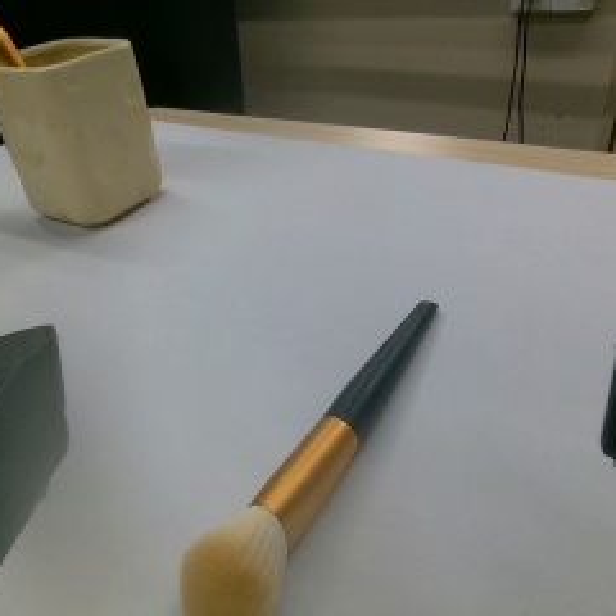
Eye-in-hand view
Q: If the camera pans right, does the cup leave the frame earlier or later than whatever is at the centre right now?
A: earlier
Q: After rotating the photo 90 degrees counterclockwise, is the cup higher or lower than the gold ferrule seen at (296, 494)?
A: lower
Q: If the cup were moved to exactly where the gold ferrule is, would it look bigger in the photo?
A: yes
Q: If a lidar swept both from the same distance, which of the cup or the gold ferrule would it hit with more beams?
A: the cup
